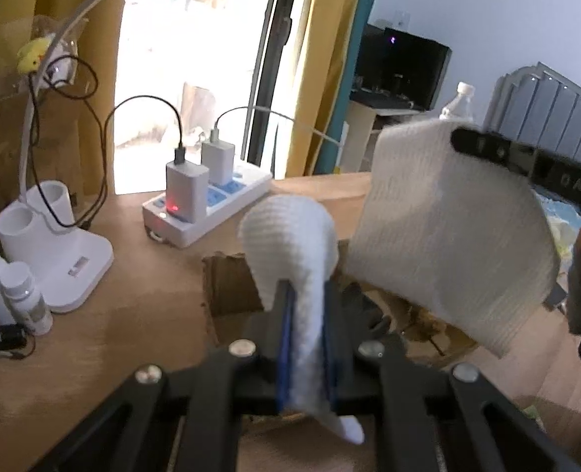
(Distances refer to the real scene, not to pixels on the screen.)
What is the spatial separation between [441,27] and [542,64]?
78.4 cm

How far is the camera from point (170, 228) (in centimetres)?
30.8

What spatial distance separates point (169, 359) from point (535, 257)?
0.282 m

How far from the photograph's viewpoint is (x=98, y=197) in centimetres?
34.4

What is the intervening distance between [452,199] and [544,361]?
273mm

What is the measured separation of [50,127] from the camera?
229 mm

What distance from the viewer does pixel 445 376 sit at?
71 mm

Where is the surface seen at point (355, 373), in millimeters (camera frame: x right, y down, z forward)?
(17, 38, 76)

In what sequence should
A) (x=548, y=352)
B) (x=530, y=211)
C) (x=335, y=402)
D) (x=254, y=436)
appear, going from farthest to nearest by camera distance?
(x=548, y=352), (x=254, y=436), (x=530, y=211), (x=335, y=402)

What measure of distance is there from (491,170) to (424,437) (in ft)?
0.583

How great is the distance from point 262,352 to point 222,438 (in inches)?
1.26

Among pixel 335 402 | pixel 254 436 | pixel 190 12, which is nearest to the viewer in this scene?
pixel 335 402

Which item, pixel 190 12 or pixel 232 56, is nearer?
pixel 190 12

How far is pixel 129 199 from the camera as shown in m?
0.367

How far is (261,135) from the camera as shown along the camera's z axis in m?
1.296

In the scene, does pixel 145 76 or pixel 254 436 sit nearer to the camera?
pixel 254 436

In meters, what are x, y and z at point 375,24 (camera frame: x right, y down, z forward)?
(0.579, -1.467, 1.684)

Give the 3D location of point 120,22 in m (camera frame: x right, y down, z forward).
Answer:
(-0.243, -0.291, 0.296)

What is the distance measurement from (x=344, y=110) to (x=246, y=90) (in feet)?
1.841

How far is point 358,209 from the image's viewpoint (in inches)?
17.99

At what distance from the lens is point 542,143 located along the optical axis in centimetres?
153.5

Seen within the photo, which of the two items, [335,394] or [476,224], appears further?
[476,224]

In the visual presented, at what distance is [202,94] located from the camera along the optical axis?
1600mm
